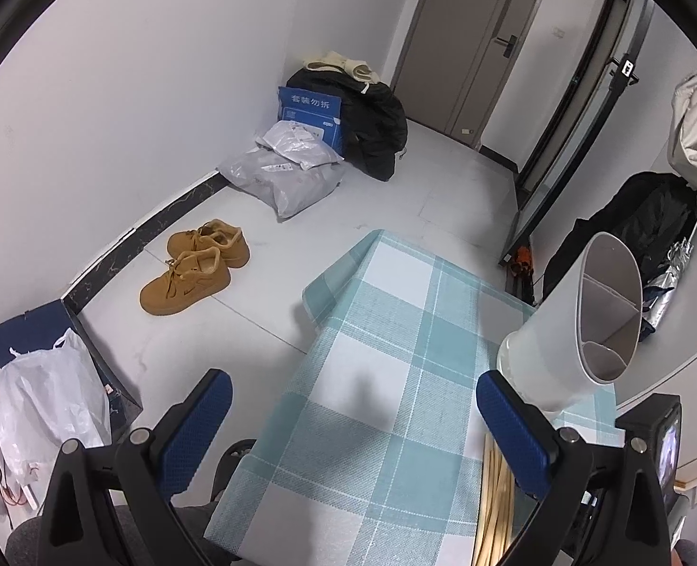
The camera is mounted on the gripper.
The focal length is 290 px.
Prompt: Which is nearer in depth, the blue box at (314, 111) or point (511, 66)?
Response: The blue box at (314, 111).

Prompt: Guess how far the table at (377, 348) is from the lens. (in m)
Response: 0.265 meters.

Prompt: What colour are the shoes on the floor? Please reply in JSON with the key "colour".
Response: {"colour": "brown"}

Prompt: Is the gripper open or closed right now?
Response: The gripper is open.

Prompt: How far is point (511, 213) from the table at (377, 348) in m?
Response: 1.633 meters.

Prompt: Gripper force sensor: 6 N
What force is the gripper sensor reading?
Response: 6 N

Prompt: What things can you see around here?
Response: I can see a checked tablecloth, a white divided container, some wooden sticks, a pair of shoes, several bags, a blue box and a door.

